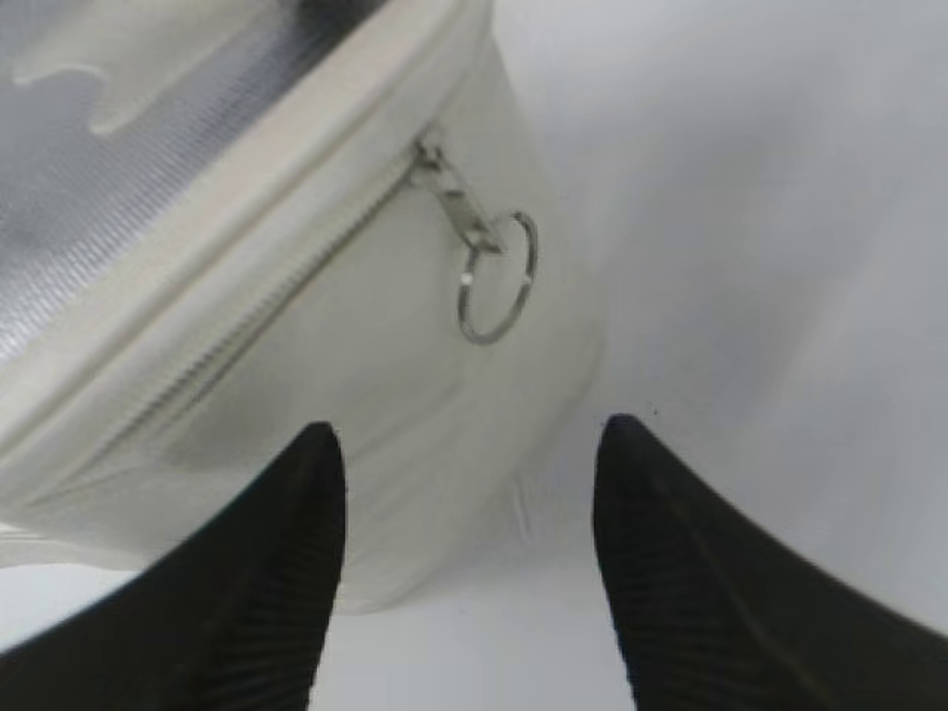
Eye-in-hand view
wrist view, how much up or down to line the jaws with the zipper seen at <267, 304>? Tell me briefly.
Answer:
Jog 2.9 centimetres up.
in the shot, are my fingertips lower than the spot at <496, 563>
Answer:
No.
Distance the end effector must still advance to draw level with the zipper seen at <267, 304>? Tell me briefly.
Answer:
Still 0.9 centimetres.
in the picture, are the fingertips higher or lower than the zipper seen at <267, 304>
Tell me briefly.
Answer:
The fingertips are lower in the picture.
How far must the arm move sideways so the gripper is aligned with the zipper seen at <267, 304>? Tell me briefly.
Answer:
My estimate is 3.2 centimetres left.
